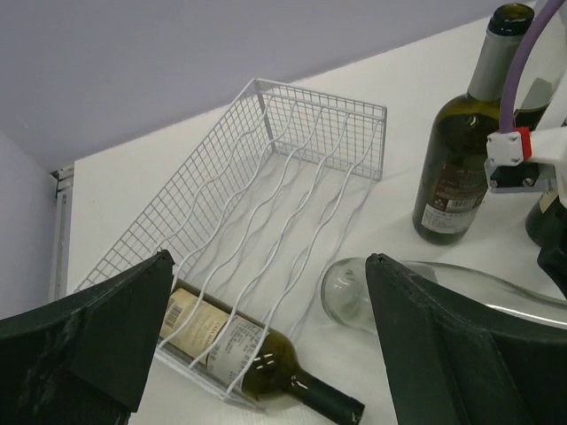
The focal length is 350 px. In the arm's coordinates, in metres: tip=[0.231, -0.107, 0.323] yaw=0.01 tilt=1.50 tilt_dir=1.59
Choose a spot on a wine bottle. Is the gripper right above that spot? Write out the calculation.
Wine bottle: at (345, 298)
Where the gripper would land: (320, 379)
Gap right in the image ~ 0.034 m
Gap up in the image ~ 0.091 m
Image right, in the arm's axes = (cos(yaw), sin(yaw)) = (cos(0.01), sin(0.01)) = (1.000, 0.010)
Image up, in the arm's axes = (-sin(yaw), cos(yaw)) = (-0.010, 1.000)
Move = gap right * image right + gap up * image up = 0.034 * (1.000, 0.010) + 0.091 * (-0.010, 1.000) = (0.033, 0.091) m
New position = tip + move = (0.231, -0.107) + (0.033, 0.091) = (0.264, -0.016) m
Distance to move = sqrt(0.033**2 + 0.091**2) = 0.097 m
Lined up (within 0.02 m)? 0.097 >= 0.02, so no
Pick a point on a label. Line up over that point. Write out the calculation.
Label: at (449, 214)
Where the gripper would land: (320, 379)
Gap right in the image ~ 0.163 m
Gap up in the image ~ 0.165 m
Image right, in the arm's axes = (cos(yaw), sin(yaw)) = (cos(0.01), sin(0.01)) = (1.000, 0.010)
Image up, in the arm's axes = (-sin(yaw), cos(yaw)) = (-0.010, 1.000)
Move = gap right * image right + gap up * image up = 0.163 * (1.000, 0.010) + 0.165 * (-0.010, 1.000) = (0.161, 0.167) m
New position = tip + move = (0.231, -0.107) + (0.161, 0.167) = (0.392, 0.060) m
Distance to move = sqrt(0.161**2 + 0.167**2) = 0.232 m
Lined up already (within 0.02 m)? 0.232 >= 0.02, so no
